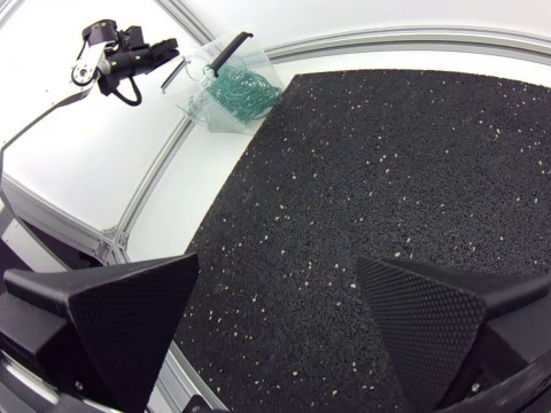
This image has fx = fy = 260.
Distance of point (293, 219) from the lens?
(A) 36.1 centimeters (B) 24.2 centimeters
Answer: (A)
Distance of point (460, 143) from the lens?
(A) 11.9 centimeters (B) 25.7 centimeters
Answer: (B)
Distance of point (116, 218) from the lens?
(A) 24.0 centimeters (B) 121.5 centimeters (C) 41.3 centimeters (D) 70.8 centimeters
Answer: (D)
